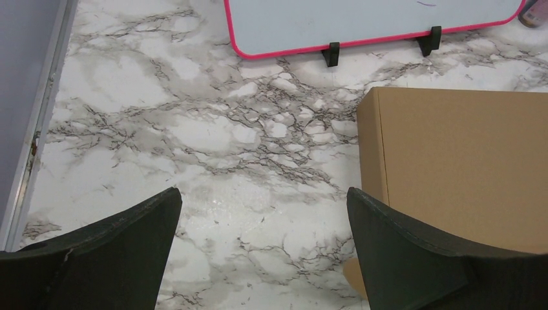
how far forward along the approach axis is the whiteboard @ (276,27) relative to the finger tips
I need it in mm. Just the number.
272
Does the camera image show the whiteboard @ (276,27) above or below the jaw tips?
above
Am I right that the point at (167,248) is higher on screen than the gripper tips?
no
